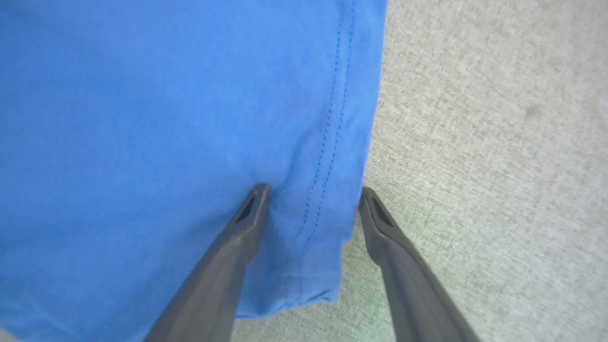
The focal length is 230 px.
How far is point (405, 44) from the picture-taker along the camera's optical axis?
98mm

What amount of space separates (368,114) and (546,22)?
0.102 m

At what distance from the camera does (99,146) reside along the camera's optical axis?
9.2cm

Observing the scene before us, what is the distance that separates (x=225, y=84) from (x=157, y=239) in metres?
0.070

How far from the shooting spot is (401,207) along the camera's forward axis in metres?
0.096

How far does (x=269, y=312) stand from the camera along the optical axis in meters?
0.092

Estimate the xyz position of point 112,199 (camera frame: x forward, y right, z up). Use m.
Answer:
(0.093, -0.077, -0.012)

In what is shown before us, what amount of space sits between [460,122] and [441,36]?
38mm

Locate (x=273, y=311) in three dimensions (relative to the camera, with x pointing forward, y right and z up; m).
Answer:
(0.092, -0.012, -0.056)

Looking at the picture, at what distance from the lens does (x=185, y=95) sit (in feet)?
0.314

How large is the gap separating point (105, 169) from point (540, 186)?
186mm

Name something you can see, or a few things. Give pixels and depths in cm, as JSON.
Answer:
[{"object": "garment", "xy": [142, 119], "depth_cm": 9.5}]

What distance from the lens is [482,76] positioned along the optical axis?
0.328 ft

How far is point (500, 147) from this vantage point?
0.099 m

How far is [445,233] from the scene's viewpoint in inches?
3.80
